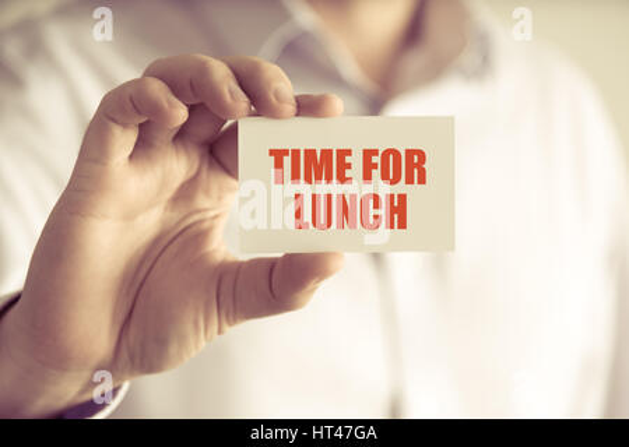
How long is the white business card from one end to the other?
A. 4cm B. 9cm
B.

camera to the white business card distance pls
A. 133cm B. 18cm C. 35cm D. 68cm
C.

